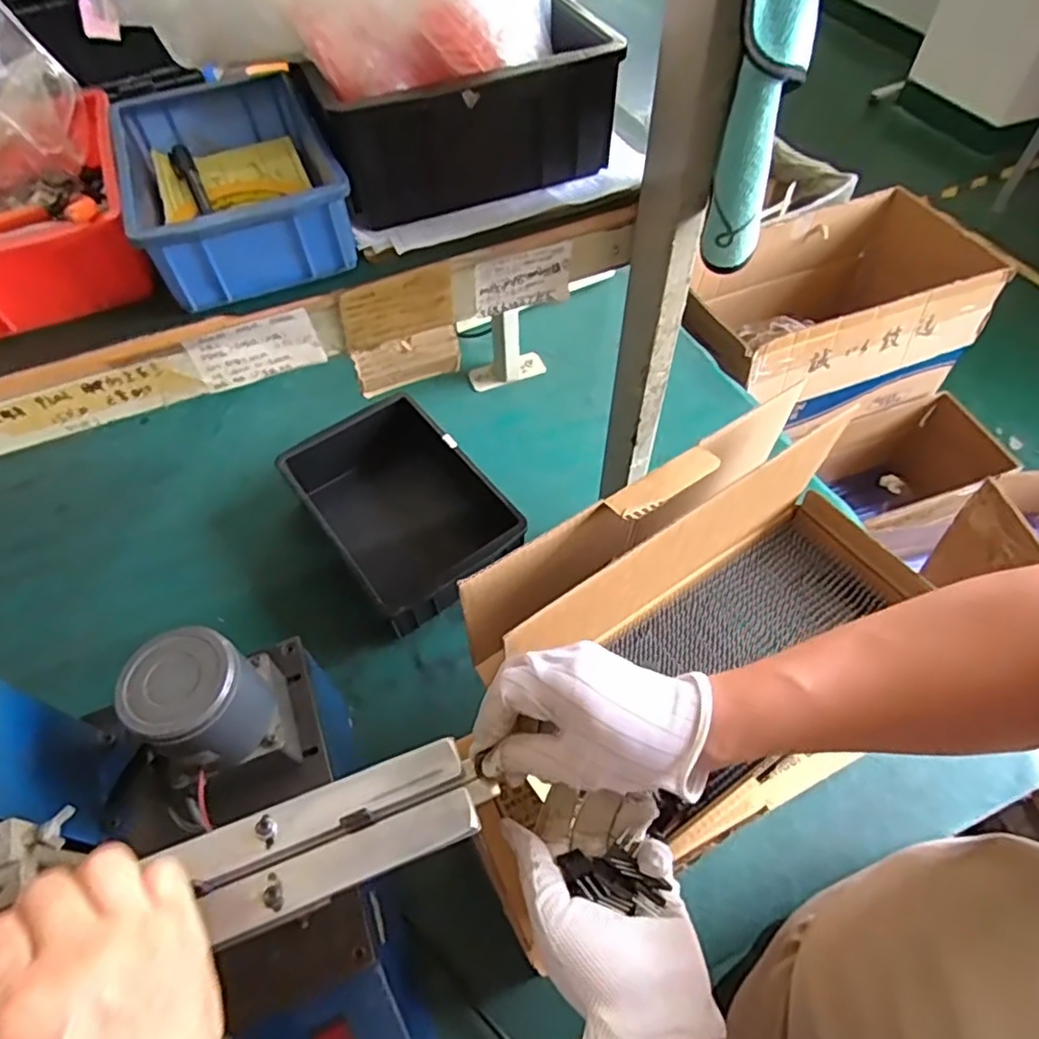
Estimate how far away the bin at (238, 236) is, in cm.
44.8
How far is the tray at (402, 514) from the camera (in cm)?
81.8
